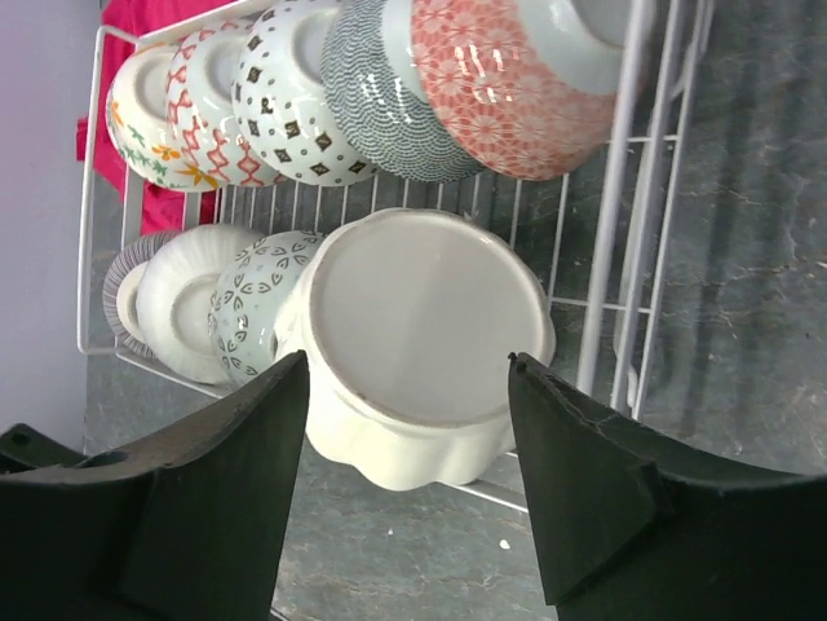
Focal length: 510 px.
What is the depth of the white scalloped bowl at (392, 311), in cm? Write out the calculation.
Actual size ≈ 12.5 cm
Opposite edges: (353, 465), (473, 225)
Apparent size = √((473 − 353)² + (465 − 225)²) = 268 px
Distance from the camera = focal length × actual size ÷ apparent size = 510 × 12.5 ÷ 268 = 23.8 cm
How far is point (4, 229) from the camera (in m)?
0.65
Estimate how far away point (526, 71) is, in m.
0.19
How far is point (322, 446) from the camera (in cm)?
22.4
